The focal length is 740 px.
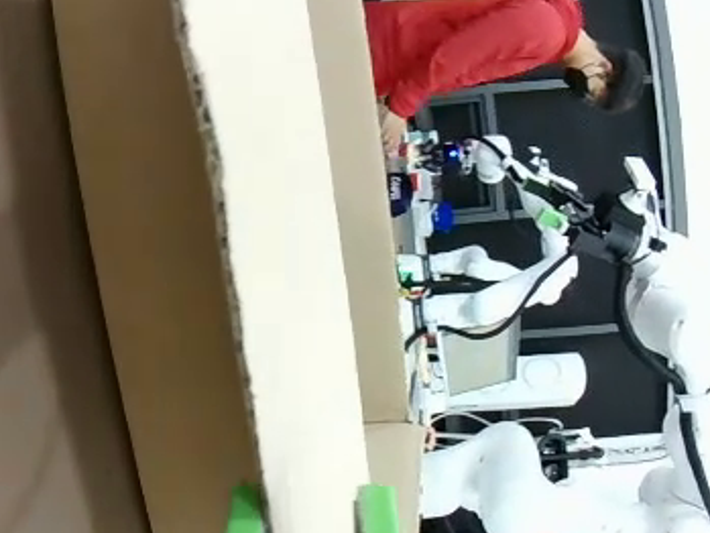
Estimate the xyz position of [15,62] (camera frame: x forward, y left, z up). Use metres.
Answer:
(0.231, 0.116, 0.073)

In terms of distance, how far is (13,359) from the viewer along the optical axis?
0.217 metres

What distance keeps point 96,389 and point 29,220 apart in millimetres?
73

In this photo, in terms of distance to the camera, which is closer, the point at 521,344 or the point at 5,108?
the point at 5,108

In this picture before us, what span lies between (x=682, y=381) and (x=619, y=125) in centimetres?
406.5

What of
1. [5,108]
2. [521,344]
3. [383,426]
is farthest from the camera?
[521,344]

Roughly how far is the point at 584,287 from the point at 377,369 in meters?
4.809

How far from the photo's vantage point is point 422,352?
2813 mm

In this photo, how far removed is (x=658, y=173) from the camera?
4696 millimetres

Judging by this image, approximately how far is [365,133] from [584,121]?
4545 millimetres

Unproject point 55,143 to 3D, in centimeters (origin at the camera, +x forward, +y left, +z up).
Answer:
(25.6, 11.0, 4.7)

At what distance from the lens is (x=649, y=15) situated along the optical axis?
14.383 ft

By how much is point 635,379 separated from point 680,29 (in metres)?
2.502

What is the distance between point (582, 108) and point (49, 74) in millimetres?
4836

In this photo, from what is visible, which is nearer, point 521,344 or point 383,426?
point 383,426

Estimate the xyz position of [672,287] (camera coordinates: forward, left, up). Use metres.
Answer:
(0.998, -0.458, -0.023)

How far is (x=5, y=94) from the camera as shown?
22.5cm

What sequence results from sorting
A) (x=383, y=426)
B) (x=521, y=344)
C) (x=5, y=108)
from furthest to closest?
1. (x=521, y=344)
2. (x=383, y=426)
3. (x=5, y=108)

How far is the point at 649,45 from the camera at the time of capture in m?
4.473

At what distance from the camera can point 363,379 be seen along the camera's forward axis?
20.67 inches

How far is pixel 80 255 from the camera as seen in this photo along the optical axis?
26.8 cm

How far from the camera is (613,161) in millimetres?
4753
